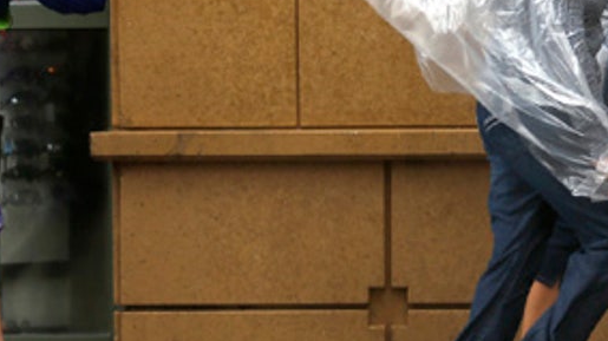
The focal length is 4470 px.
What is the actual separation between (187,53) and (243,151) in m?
0.45

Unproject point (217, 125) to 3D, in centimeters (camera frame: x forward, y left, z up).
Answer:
(1558, 30, 16)

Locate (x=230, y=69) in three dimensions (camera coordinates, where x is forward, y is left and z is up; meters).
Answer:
(15.59, 0.25, 0.35)

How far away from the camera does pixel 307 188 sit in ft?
51.0

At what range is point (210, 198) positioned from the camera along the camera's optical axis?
51.1ft

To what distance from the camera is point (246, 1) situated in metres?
15.5

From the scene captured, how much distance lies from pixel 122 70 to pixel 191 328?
94cm

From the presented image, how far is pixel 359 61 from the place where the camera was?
50.8 ft

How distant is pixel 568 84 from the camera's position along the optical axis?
12397 millimetres

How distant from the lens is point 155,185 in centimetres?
1561

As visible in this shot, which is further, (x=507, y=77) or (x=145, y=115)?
(x=145, y=115)

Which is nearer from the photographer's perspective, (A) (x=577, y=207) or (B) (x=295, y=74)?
(A) (x=577, y=207)

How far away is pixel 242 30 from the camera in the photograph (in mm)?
15582

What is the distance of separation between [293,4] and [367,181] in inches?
26.3

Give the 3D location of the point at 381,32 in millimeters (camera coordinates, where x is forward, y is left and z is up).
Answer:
(15507, -270, 479)

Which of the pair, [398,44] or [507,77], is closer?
[507,77]

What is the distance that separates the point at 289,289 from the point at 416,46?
2.74 meters

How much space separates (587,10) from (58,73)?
4.58m

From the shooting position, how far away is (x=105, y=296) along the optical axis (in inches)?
664

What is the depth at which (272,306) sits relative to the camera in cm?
1566

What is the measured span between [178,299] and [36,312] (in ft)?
4.31
